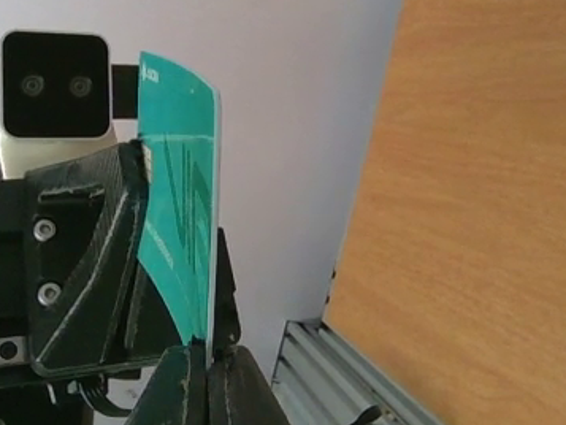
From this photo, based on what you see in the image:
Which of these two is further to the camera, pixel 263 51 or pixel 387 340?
pixel 263 51

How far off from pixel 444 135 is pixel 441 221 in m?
0.075

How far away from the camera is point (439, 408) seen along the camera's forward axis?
498mm

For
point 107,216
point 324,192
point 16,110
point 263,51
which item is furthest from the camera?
point 324,192

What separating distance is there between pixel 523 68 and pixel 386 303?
0.237m

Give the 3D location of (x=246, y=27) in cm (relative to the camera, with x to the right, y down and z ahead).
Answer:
(-4.0, -20.5, 68.0)

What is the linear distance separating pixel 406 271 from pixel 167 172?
467 millimetres

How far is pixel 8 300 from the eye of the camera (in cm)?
20.5

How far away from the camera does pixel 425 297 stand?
0.540 metres

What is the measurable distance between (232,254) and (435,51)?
31.6cm

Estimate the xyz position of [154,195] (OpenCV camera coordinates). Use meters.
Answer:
(-0.029, -0.004, 0.139)

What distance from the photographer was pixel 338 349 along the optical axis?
0.663 metres

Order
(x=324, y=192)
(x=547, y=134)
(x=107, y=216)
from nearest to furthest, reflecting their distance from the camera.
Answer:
1. (x=107, y=216)
2. (x=547, y=134)
3. (x=324, y=192)

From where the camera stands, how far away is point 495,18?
1.683 feet

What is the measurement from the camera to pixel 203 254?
101 millimetres

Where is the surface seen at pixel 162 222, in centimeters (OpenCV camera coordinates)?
(-2.5, 0.2, 12.9)

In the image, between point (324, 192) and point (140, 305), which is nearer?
point (140, 305)

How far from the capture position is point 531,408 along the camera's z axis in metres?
0.419

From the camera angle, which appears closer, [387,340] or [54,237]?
[54,237]

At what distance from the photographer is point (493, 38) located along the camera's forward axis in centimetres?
51.1

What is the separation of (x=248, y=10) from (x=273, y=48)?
0.051 metres

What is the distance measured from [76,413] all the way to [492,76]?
391 mm

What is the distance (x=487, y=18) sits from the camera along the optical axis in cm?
52.4
